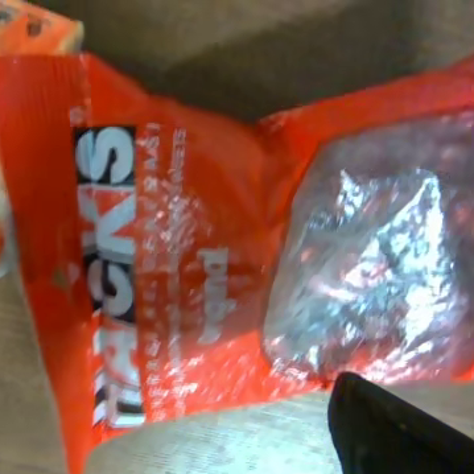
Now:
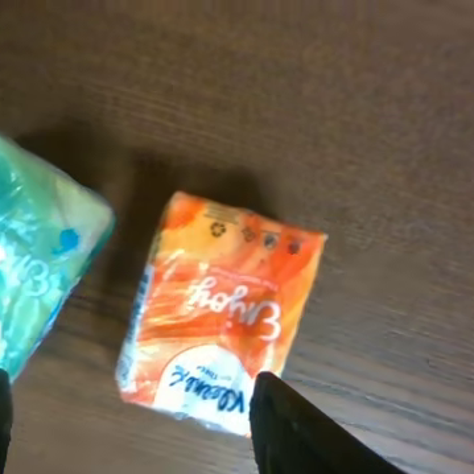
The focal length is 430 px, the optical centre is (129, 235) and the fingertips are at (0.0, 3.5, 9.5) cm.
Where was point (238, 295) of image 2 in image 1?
out of view
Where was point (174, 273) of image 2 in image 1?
out of view
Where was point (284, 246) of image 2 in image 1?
[22, 25]
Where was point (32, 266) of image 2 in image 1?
out of view
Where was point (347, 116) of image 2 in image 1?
out of view
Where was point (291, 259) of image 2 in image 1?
[28, 42]
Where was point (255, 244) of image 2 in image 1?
out of view
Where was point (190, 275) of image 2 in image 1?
out of view
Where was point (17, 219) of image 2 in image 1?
out of view
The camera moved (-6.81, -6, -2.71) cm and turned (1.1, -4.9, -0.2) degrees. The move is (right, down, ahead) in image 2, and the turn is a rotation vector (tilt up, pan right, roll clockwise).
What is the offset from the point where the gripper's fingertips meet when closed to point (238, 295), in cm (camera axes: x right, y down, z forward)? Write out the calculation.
Match in image 1: out of view, so can't triangulate
Depth by eye ≈ 14.0 cm
Right of the camera = (x − centre x) × depth / focal length = (238 − 129) × 14.0 / 430 = 3.5 cm
Down from the camera = (y − centre y) × depth / focal length = (295 − 235) × 14.0 / 430 = 2.0 cm
Offset = (right, down, depth) − fingertips = (3.5, 2.0, 14.0) − (0.0, 3.5, 9.5) = (3.5, -1.5, 4.5) cm
Between the fingers? no
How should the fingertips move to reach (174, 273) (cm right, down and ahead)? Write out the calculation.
Match in image 1: out of view, so can't triangulate
Depth by eye ≈ 14.2 cm
Right of the camera = (x − centre x) × depth / focal length = (174 − 129) × 14.2 / 430 = 1.5 cm
Down from the camera = (y − centre y) × depth / focal length = (273 − 235) × 14.2 / 430 = 1.3 cm
Offset = (right, down, depth) − fingertips = (1.5, 1.3, 14.2) − (0.0, 3.5, 9.5) = (1.5, -2.2, 4.7) cm
Between the fingers? no
